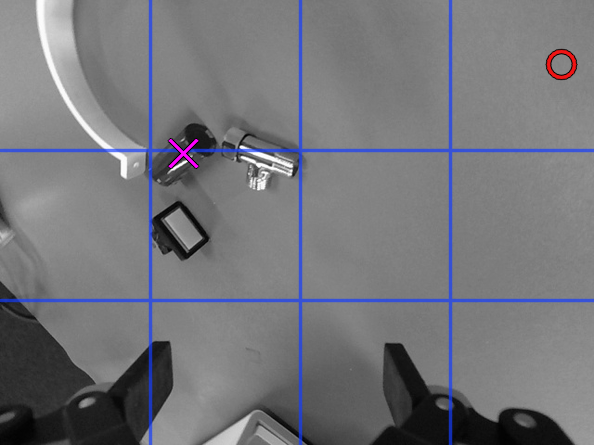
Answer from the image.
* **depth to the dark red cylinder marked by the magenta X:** 11.1 inches
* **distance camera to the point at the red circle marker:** 7.3 inches
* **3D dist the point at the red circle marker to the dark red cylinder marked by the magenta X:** 9.8 inches
